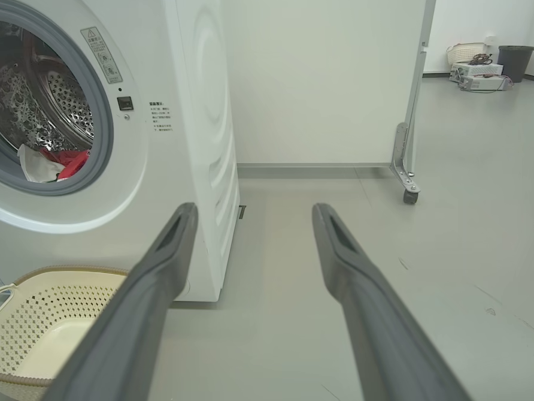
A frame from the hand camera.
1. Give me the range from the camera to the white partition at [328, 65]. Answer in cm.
92.4 cm
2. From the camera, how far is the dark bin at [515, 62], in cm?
221.7 cm
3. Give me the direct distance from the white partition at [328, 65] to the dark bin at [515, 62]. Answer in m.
2.375 m
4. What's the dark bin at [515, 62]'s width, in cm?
23.3 cm
